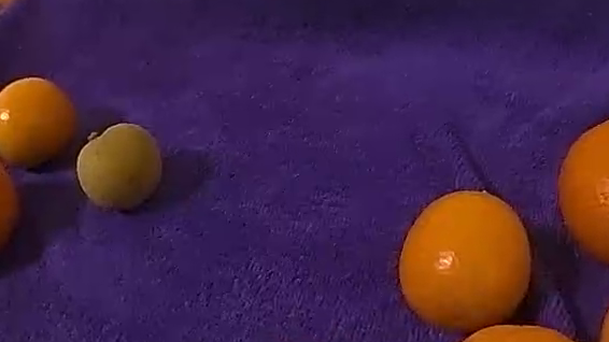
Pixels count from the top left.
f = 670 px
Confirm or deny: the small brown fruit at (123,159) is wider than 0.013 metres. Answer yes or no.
Yes

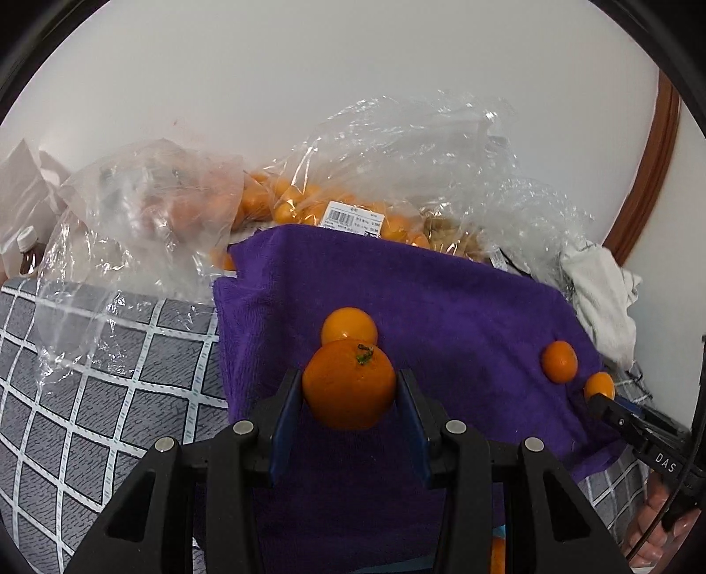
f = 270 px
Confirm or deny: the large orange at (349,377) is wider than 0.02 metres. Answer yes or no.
Yes

